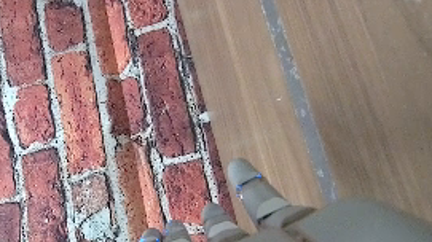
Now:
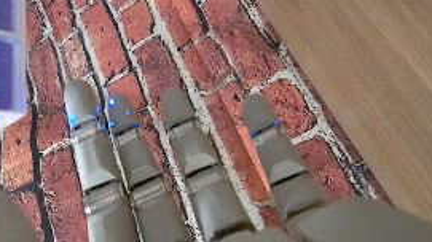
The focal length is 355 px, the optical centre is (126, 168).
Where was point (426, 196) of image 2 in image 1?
[211, 80]
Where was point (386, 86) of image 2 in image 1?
out of view
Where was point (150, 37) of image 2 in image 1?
out of view
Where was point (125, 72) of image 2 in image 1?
out of view
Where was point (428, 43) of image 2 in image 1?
out of view
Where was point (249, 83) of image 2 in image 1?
out of view
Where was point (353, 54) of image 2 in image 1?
out of view
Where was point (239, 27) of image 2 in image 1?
out of view
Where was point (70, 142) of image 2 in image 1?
out of view
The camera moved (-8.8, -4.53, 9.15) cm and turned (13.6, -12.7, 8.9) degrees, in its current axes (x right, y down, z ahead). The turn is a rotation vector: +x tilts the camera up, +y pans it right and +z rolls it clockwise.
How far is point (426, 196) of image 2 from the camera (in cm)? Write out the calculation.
Match in image 1: (211, 80)
Lens distortion: small, but non-square pixels can throw off triangulation
Depth ≈ 33.6 cm
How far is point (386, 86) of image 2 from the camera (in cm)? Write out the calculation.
Match in image 1: out of view, so can't triangulate
Depth ≈ 32.5 cm
